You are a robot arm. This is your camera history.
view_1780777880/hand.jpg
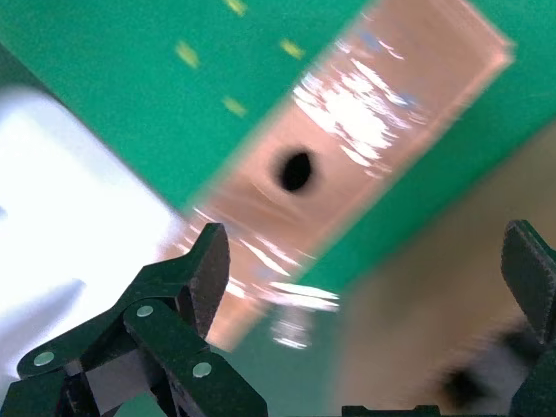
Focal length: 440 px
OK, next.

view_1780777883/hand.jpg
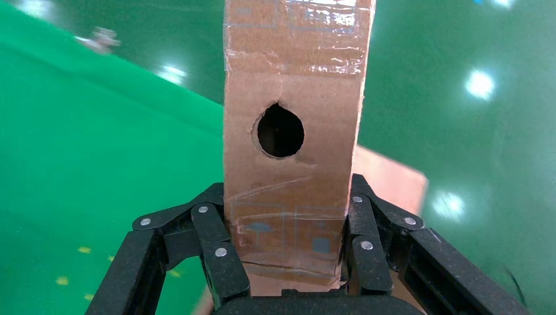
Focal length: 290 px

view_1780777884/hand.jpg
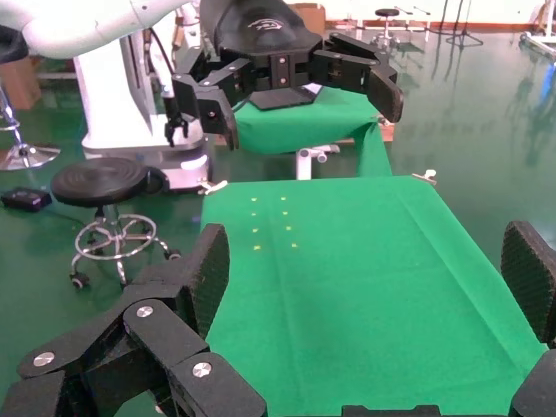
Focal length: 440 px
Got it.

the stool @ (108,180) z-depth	151.1cm
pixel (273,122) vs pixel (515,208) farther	Pixel (515,208)
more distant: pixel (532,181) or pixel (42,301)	Pixel (532,181)
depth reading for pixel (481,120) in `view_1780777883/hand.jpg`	59.2cm
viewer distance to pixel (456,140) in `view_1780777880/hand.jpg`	32.5cm
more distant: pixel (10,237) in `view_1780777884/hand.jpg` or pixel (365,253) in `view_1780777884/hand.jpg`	Pixel (10,237) in `view_1780777884/hand.jpg`
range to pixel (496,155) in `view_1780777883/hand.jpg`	58.2cm
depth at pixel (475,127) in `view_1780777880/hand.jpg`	31.8cm
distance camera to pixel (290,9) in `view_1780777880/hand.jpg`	31.2cm
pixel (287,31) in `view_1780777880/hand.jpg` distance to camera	31.9cm
